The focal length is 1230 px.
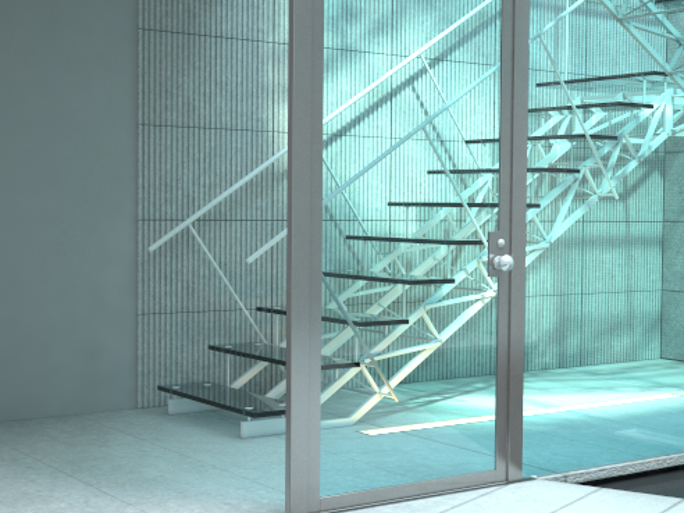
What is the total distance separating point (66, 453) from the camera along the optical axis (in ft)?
14.4

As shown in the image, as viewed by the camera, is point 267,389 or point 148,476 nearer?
point 148,476

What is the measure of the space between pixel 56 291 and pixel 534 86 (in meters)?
2.28

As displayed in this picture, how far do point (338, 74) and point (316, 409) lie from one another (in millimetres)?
954

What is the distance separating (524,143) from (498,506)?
1.14 metres

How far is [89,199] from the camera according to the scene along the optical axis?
522cm

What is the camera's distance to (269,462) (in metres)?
4.25

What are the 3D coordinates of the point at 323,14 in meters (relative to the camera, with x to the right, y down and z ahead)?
(-0.05, -0.68, 3.47)

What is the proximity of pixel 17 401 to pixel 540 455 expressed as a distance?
7.34 ft

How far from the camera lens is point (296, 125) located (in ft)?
11.3

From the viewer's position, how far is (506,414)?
3909 mm

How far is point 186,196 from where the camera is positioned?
5449 millimetres

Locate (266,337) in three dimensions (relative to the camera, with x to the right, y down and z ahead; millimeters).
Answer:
(-344, 369, 5693)

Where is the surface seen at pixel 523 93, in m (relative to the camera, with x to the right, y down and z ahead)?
(0.58, -0.52, 3.88)

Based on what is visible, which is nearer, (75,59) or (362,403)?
(362,403)

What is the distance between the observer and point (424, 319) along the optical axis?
12.2 ft

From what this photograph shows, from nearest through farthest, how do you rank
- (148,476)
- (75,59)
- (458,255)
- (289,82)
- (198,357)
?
(289,82) → (458,255) → (148,476) → (75,59) → (198,357)

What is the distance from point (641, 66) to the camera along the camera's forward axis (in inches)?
165

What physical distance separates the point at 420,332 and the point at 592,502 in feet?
2.38

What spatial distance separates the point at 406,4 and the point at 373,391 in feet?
3.75

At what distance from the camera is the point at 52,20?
5.10 meters

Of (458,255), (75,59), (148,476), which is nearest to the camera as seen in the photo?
(458,255)

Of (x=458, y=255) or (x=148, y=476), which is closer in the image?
(x=458, y=255)
